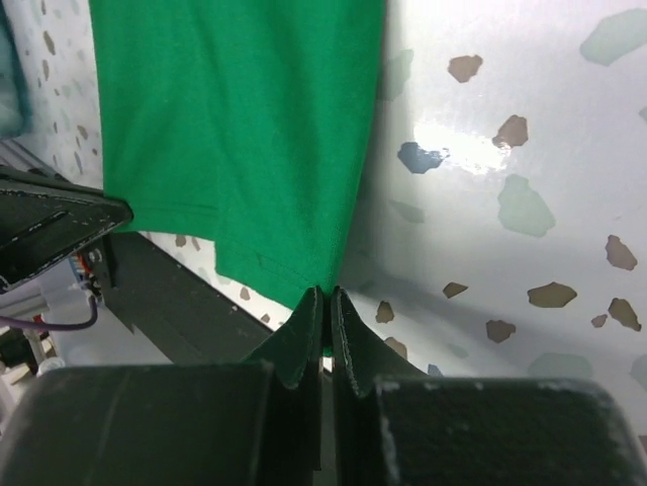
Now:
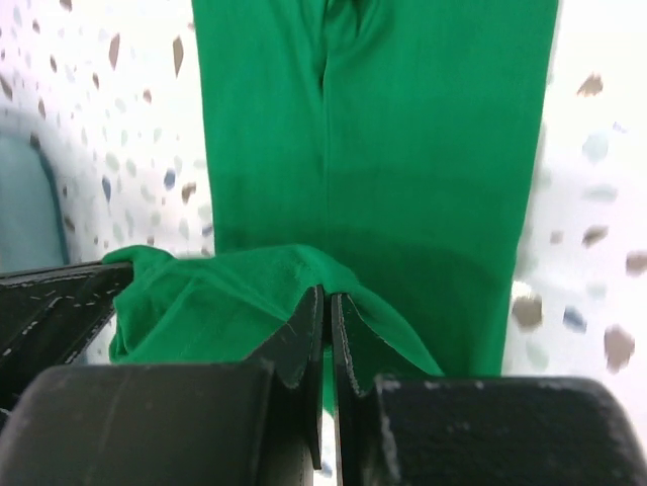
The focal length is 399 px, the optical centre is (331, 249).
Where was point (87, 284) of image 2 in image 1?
moved
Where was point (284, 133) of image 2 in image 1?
out of view
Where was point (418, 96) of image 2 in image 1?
out of view
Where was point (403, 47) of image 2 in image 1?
out of view
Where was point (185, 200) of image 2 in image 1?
out of view
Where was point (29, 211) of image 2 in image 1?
out of view
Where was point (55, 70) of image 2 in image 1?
out of view
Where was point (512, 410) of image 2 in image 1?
on the gripper
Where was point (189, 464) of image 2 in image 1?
on the gripper
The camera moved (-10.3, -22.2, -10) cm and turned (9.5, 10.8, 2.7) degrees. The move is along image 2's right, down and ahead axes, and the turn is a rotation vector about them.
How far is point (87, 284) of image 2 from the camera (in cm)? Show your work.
In image 1: it moved, so can't triangulate
Estimated depth ≈ 19.5 cm
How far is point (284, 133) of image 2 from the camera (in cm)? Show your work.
In image 1: out of view, so can't triangulate
Estimated depth ≈ 24.5 cm
